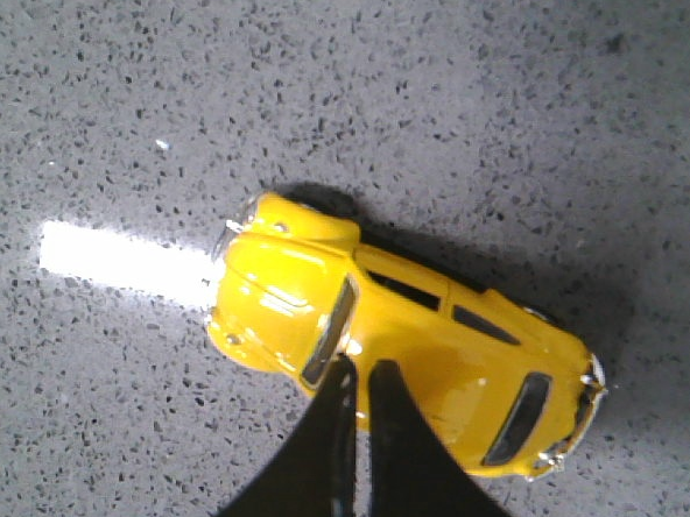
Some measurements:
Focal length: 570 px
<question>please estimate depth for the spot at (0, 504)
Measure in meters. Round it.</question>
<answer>0.20 meters</answer>
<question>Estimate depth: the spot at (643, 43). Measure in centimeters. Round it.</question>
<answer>15 centimeters</answer>
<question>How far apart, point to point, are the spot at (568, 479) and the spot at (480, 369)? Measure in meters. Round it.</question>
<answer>0.06 meters</answer>
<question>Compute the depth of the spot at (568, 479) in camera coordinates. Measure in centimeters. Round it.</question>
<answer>17 centimeters</answer>
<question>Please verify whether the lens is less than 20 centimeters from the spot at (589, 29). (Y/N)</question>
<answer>Y</answer>
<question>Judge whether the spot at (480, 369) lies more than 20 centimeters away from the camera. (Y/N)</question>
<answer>N</answer>
